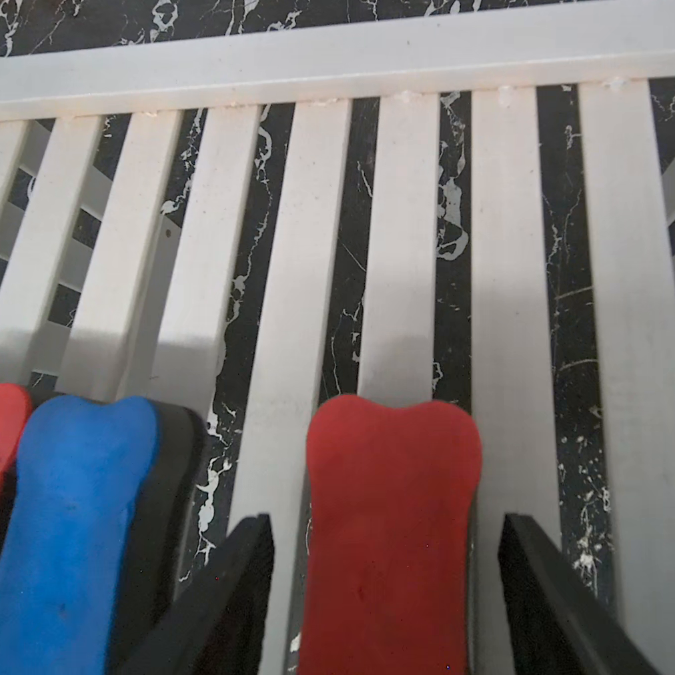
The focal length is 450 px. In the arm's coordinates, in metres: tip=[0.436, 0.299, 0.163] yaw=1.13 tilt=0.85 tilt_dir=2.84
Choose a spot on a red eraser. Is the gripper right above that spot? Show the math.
Red eraser: at (393, 452)
Where the gripper would land: (390, 538)
Error right in the picture ≈ 0.001 m
Error up in the picture ≈ 0.016 m
Picture right, in the arm's axes = (cos(yaw), sin(yaw)) = (cos(1.13), sin(1.13)) = (0.427, 0.904)
Picture up, in the arm's axes = (-sin(yaw), cos(yaw)) = (-0.904, 0.427)
Move = error right × picture right + error up × picture up = 0.001 × (0.427, 0.904) + 0.016 × (-0.904, 0.427) = (-0.014, 0.008) m
Goal = tip + move = (0.436, 0.299) + (-0.014, 0.008) = (0.422, 0.307) m
Length of the move = √((-0.014)² + 0.008²) = 0.016 m
Lined up (within 0.02 m)? 0.016 < 0.02, so yes
